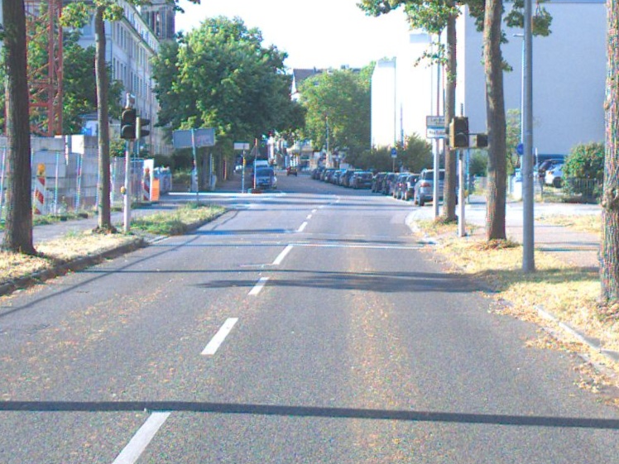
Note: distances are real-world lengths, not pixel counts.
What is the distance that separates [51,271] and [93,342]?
9.17 m

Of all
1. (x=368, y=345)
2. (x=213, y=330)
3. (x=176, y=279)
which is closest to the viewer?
(x=368, y=345)

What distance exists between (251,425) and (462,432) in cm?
129

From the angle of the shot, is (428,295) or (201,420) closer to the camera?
(201,420)

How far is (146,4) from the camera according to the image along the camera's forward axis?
29.9 metres

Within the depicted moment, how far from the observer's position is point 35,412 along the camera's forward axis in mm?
8988

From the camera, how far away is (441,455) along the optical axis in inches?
294

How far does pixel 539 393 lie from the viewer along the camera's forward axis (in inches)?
385

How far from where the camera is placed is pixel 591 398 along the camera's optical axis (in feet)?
31.3

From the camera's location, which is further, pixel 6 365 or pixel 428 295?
pixel 428 295

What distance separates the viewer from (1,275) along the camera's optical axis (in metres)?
19.3

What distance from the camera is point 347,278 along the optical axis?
20.3m

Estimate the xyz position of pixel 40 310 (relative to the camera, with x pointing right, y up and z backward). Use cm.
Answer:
(-317, -88, -1601)

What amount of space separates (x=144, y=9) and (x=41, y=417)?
902 inches

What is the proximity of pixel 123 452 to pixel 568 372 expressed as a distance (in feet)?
15.0

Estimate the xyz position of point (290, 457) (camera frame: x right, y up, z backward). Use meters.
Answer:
(-0.10, -1.18, -7.41)

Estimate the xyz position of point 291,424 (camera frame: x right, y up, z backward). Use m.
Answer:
(-0.11, -1.14, -8.38)

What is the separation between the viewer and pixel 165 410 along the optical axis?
29.0ft

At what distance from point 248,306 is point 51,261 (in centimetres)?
733

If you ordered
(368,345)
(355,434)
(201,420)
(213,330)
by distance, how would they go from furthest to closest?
1. (213,330)
2. (368,345)
3. (201,420)
4. (355,434)

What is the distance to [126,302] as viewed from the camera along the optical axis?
664 inches

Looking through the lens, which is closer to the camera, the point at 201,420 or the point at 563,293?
the point at 201,420

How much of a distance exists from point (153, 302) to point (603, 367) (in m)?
7.14
